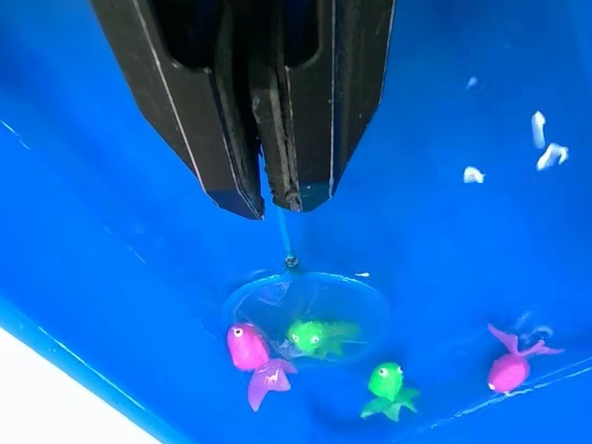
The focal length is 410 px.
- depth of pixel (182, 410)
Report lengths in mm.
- approximately 139 mm
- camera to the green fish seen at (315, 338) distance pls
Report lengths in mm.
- approximately 174 mm
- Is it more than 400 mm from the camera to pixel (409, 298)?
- nope
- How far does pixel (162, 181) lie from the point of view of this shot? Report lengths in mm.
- approximately 146 mm
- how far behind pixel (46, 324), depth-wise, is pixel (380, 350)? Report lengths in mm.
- approximately 74 mm
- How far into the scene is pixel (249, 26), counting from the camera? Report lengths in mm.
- approximately 63 mm
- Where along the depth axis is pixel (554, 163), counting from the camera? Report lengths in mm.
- approximately 144 mm
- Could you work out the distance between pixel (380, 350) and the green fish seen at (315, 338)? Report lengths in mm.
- approximately 33 mm
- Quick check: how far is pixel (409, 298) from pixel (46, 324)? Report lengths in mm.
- approximately 132 mm
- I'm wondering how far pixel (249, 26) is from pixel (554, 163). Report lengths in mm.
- approximately 129 mm
